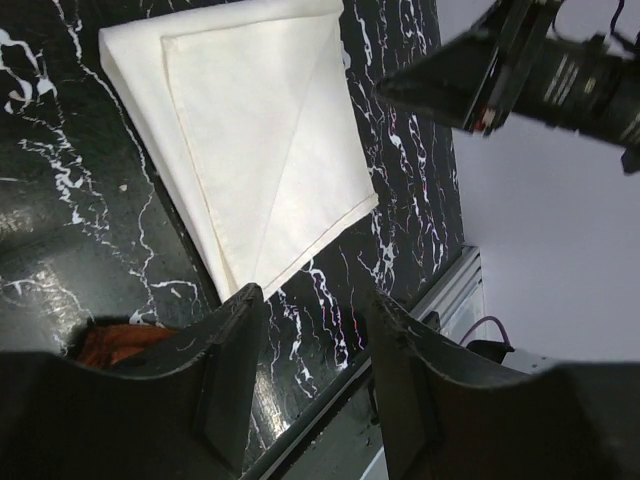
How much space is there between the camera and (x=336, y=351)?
46.6 cm

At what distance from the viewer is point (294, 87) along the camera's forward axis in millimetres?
380

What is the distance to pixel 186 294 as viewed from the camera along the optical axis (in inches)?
12.42

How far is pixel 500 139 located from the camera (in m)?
0.646

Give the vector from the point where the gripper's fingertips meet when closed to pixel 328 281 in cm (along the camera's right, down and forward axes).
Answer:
(1.0, 2.4, 29.7)

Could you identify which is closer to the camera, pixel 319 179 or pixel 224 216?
pixel 224 216

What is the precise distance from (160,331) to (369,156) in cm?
32.1

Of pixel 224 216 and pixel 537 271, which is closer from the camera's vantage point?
pixel 224 216

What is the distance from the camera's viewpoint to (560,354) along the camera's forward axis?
77.5 centimetres

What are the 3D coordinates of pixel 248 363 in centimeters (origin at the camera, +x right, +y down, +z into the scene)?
(-2.2, 3.7, 11.9)

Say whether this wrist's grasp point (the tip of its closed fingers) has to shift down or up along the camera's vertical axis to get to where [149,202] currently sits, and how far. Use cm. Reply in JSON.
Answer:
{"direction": "up", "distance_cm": 5.0}

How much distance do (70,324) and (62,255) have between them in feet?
0.151

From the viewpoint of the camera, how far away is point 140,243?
285 millimetres

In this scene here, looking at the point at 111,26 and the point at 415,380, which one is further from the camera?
the point at 111,26

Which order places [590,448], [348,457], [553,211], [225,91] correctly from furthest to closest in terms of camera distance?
[553,211]
[348,457]
[225,91]
[590,448]

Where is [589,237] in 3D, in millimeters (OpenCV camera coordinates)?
(444, -10, 640)

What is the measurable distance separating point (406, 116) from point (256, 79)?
270 mm

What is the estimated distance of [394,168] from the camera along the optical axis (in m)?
0.532

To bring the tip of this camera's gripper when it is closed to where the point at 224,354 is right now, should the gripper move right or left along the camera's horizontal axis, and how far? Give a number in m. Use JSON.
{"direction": "left", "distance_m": 0.021}

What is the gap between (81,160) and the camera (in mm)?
253

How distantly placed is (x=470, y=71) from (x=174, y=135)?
8.71 inches

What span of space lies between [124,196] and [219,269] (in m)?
0.092

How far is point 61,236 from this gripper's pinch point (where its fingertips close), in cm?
19.3

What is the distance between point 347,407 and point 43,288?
14.39 inches

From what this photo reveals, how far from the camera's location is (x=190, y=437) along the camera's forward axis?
6.8cm

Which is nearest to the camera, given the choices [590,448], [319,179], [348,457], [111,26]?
[590,448]

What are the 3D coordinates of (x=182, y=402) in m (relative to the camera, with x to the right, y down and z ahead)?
(-0.023, 0.026, 0.064)
